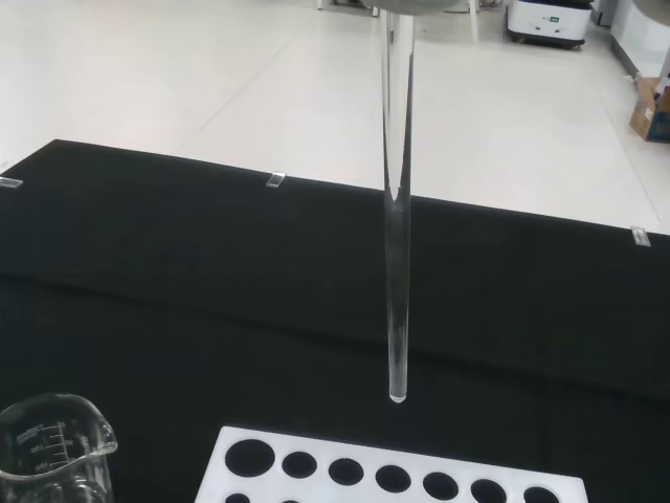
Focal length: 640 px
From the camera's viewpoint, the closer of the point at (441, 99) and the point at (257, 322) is the point at (257, 322).
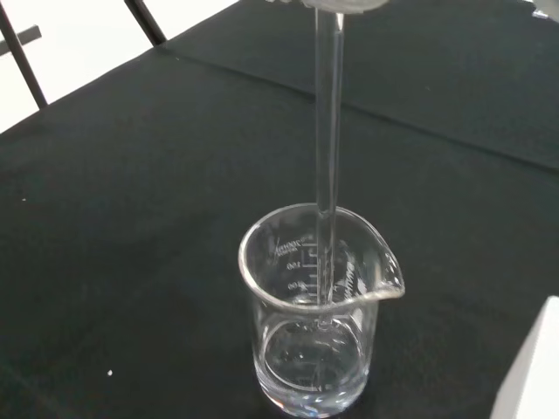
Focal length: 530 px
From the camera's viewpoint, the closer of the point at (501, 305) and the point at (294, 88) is the point at (501, 305).
